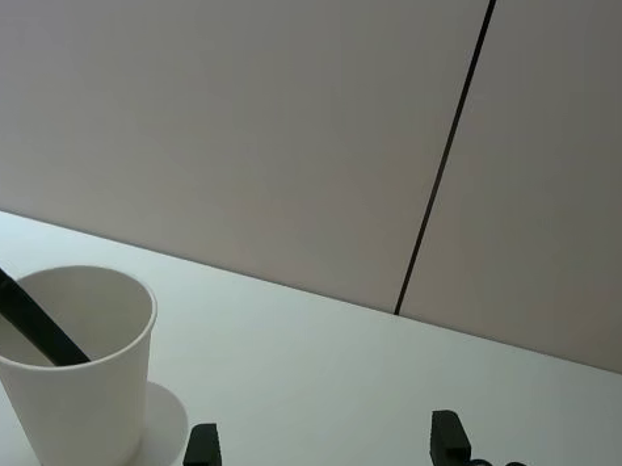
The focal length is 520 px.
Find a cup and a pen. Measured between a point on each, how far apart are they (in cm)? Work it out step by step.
Cup: pixel (74, 401), depth ≈ 26.0 cm
Pen: pixel (16, 301), depth ≈ 27.3 cm
Offset across the image ≈ 6.2 cm
Depth offset = 27.3 - 26.0 = 1.3 cm
Total distance = √(offset across the image² + depth offset²) = √(6.2² + 1.3²) = 6.3 cm
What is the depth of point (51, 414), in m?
0.27
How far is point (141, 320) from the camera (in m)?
0.31
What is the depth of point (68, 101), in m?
0.46
